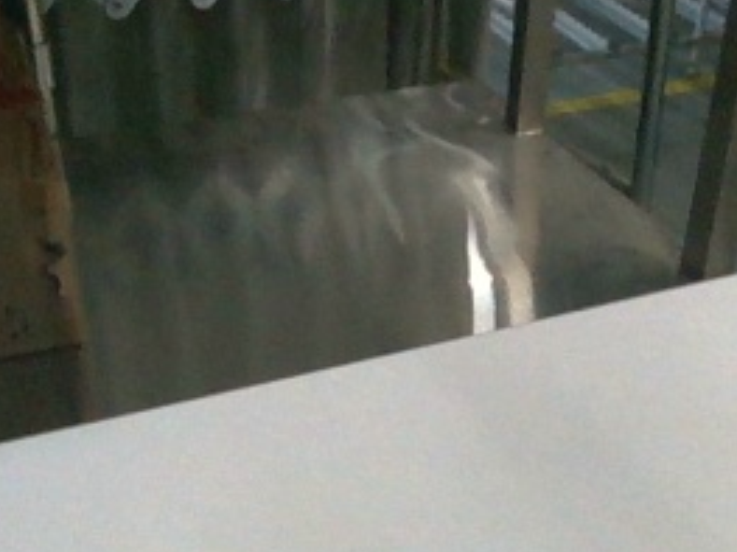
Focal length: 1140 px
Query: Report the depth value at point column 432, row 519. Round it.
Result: Maybe 48 cm.
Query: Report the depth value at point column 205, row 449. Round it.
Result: Maybe 51 cm.
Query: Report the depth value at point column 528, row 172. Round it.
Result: Maybe 128 cm.
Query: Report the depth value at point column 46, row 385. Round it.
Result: Maybe 95 cm.
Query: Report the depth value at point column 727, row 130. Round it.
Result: Maybe 101 cm.
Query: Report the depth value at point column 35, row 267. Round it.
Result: Maybe 90 cm.
